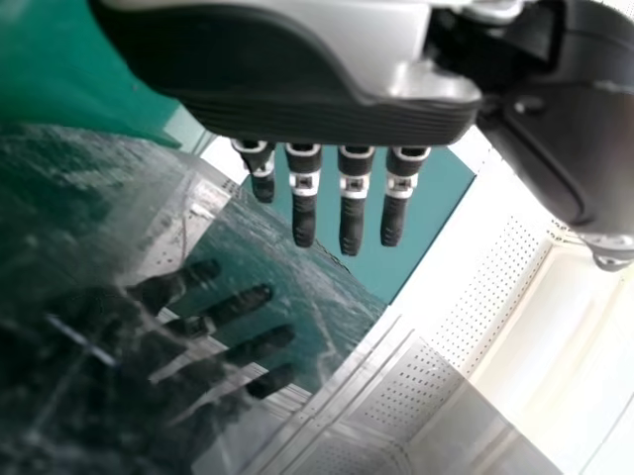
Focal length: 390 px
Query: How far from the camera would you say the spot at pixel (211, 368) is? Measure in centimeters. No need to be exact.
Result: 9 cm
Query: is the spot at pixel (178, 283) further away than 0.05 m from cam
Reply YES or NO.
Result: YES
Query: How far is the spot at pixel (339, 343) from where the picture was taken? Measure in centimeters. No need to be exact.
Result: 17 cm
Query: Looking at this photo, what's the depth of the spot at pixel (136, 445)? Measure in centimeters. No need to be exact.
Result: 5 cm
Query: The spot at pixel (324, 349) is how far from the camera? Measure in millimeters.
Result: 153 mm
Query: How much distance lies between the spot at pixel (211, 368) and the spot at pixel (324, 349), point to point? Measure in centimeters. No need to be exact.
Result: 7 cm
